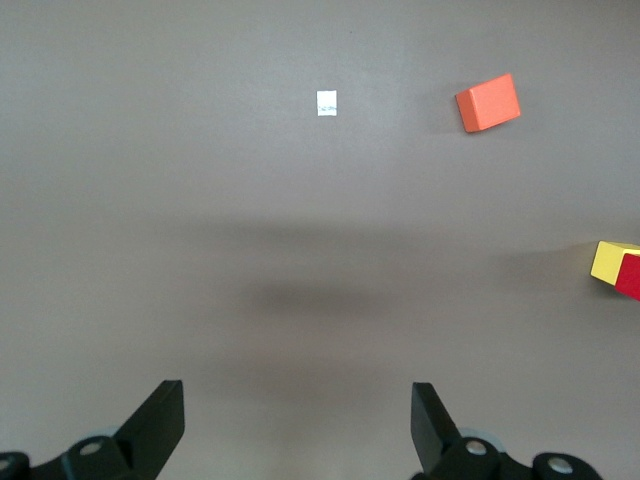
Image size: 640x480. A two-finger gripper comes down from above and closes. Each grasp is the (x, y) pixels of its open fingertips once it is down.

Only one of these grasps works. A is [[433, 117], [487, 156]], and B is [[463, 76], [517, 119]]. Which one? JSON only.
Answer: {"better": "B", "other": "slips"}

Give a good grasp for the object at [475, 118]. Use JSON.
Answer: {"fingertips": [[472, 74], [487, 138]]}

